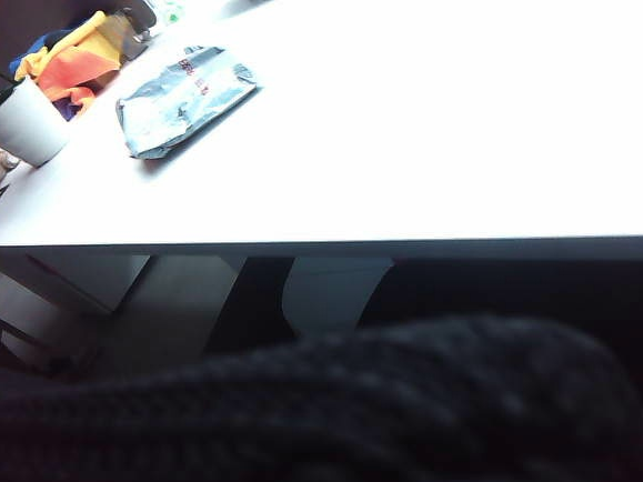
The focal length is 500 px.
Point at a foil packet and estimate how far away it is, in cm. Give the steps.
Position in the image: (184, 98)
Edge pixels: (125, 137), (236, 58)
Span in the image = √((236 - 125)² + (137 - 58)²) = 136 px
True span ≈ 21.8 cm
Distance from the camera = focal length · true span / span in the image = 500 · 21.8 / 136 = 80.1 cm
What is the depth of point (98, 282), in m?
2.45
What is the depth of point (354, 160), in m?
0.51
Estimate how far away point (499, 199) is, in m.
0.38
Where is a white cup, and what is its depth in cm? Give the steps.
Position in the image: (29, 122)
Edge pixels: (2, 148), (51, 105)
Span in the image = √((51 - 2)² + (148 - 105)²) = 65 px
True span ≈ 14.6 cm
Distance from the camera = focal length · true span / span in the image = 500 · 14.6 / 65 = 112.3 cm
